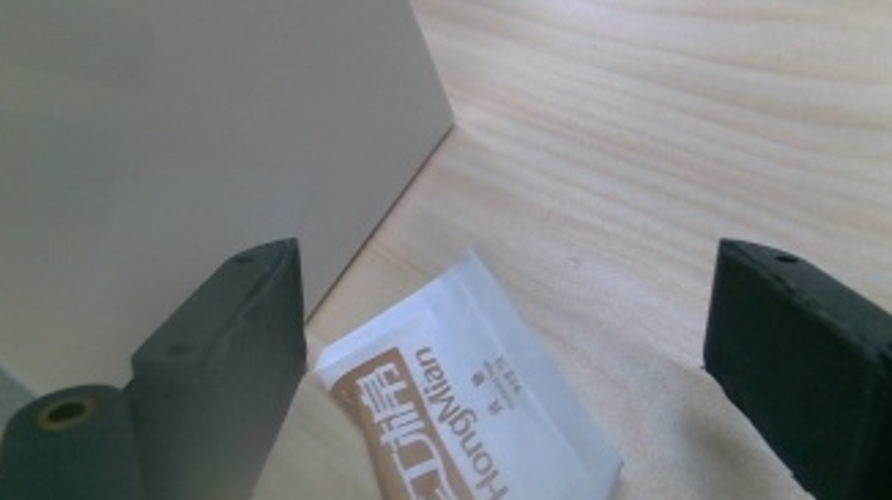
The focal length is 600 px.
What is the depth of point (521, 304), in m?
0.147
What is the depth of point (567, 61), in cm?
18.5
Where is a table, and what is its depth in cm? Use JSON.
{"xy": [753, 77], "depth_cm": 16.3}
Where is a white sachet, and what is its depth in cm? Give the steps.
Position in the image: (469, 441)
Endpoints: (384, 493), (561, 379)
Size in pixels = √((561 − 384)² + (493 − 379)²) = 211 px
Real size ≈ 4.7 cm
Distance = focal length × real size ÷ size in pixels = 600 × 4.7 ÷ 211 = 13.4 cm
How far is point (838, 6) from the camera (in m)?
0.168
